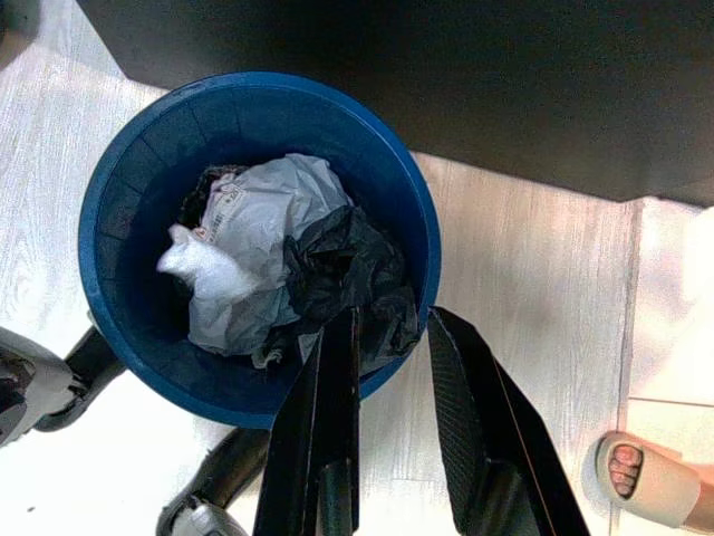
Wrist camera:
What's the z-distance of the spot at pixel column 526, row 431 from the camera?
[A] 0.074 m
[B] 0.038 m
[A] 0.074 m
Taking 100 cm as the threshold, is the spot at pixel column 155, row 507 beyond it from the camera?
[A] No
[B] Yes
[A] No
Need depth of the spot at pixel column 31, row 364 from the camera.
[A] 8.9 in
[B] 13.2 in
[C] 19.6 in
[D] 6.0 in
[B] 13.2 in
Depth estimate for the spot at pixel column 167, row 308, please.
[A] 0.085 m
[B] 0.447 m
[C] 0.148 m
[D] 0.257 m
[B] 0.447 m
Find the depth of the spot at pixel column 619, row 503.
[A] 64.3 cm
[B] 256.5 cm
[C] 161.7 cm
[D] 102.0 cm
[A] 64.3 cm
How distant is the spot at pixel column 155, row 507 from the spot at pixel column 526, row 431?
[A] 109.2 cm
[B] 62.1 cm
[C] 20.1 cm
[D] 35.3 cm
[B] 62.1 cm
